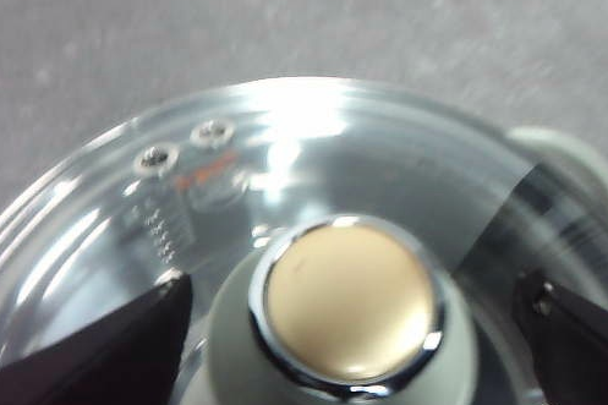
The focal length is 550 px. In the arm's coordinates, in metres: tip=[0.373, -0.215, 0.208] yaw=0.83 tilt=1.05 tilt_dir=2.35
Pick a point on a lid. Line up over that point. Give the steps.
Lid: at (187, 187)
Where the gripper would land: (355, 289)
Gap right in the picture ≈ -0.061 m
Gap up in the picture ≈ 0.071 m
Picture right, in the arm's axes = (cos(yaw), sin(yaw)) = (cos(0.83), sin(0.83)) = (0.675, 0.738)
Picture up, in the arm's axes = (-sin(yaw), cos(yaw)) = (-0.738, 0.675)
Move = gap right × picture right + gap up × picture up = -0.061 × (0.675, 0.738) + 0.071 × (-0.738, 0.675) = (-0.094, 0.003) m
New position = tip + move = (0.373, -0.215) + (-0.094, 0.003) = (0.279, -0.212) m
Length of the move = √((-0.094)² + 0.003²) = 0.094 m
Lined up before moving (within 0.02 m)? 0.094 ≥ 0.02, so no
